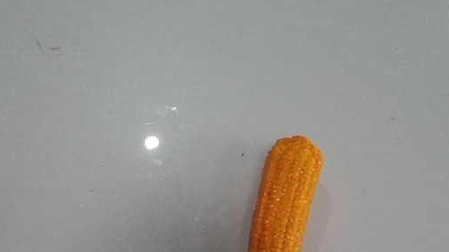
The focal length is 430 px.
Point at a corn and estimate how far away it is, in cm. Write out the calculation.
Location: (294, 161)
Opposite edges: (254, 212), (305, 225)
Apparent size = √((305 - 254)² + (225 - 212)²) = 53 px
True size ≈ 4.0 cm
Depth = focal length · true size / apparent size = 430 · 4.0 / 53 = 32.5 cm
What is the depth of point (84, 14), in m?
0.484
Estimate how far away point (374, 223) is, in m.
0.362
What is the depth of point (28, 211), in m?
0.382
